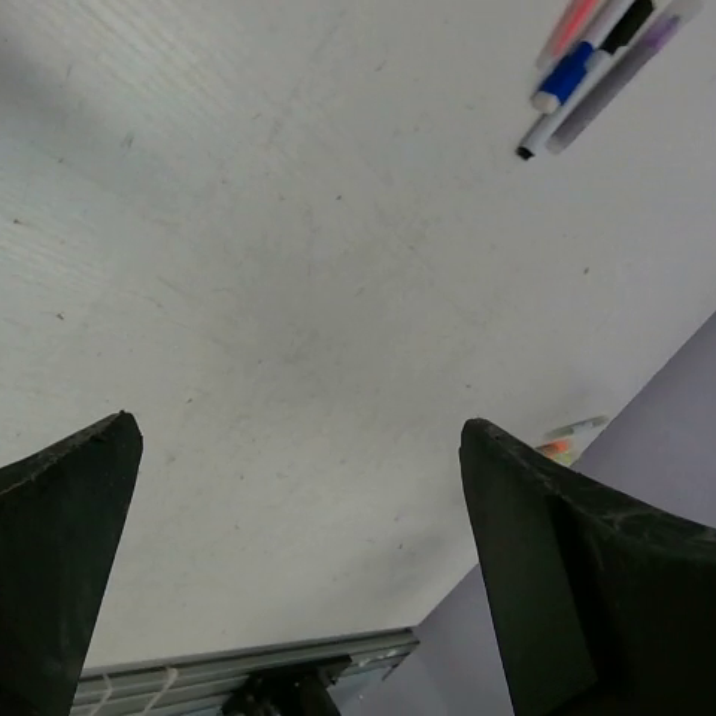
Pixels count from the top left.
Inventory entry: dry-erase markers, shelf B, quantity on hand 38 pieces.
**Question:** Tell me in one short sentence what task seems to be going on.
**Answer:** A gripper seems to be hovering over a table, perhaps to pick up or sort pens and markers.

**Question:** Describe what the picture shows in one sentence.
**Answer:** Two dark gripper fingers reach over a scuffed white tabletop with a group of pens and markers at the upper right, a few more small items near the right edge, and a metal rail at the bottom.

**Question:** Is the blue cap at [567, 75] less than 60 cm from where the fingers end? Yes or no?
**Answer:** yes

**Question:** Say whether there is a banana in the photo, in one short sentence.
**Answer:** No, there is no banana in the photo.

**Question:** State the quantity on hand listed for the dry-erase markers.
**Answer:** 38 pieces

